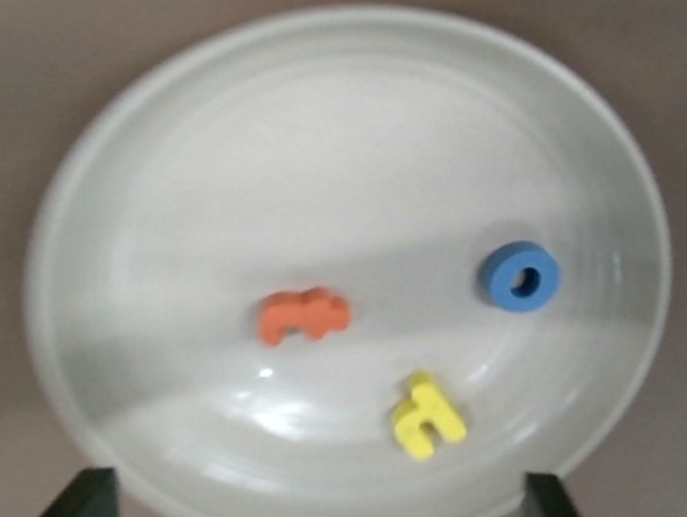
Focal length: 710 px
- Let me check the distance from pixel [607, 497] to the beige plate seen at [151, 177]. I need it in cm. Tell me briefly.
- ~23.0 cm
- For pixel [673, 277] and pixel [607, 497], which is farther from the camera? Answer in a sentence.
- Pixel [607, 497] is more distant.
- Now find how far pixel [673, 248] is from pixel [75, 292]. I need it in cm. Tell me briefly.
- About 20.1 cm, straight-line.
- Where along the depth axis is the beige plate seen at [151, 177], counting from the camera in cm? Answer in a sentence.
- It's 21.3 cm away.
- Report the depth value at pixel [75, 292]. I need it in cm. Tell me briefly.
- Estimated at 22.2 cm.
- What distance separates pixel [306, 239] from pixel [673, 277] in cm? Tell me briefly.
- Estimated: 13.3 cm.
